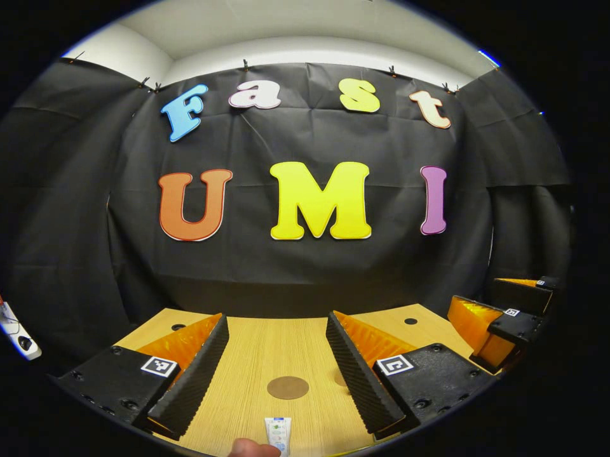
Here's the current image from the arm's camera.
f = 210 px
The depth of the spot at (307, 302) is 26.7 in.
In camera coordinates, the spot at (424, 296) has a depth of 28.5 in.
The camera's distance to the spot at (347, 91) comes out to 26.9 in.
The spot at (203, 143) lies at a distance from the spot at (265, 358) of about 32.9 in.
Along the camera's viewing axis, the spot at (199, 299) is 24.4 in out.
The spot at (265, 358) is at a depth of 16.4 in.
